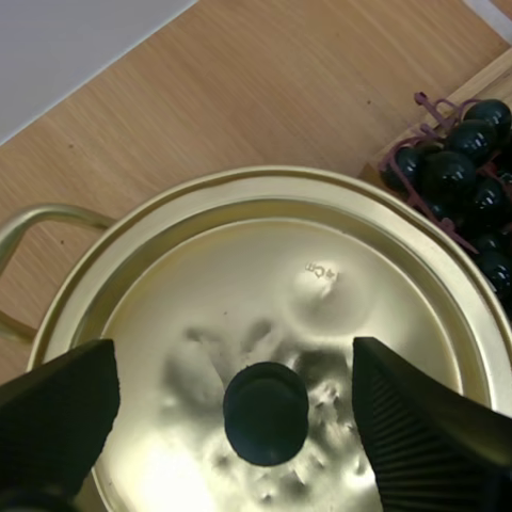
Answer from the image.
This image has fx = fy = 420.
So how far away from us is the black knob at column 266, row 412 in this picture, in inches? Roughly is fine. 4 in
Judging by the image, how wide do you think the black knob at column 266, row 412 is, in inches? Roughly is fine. 1 in
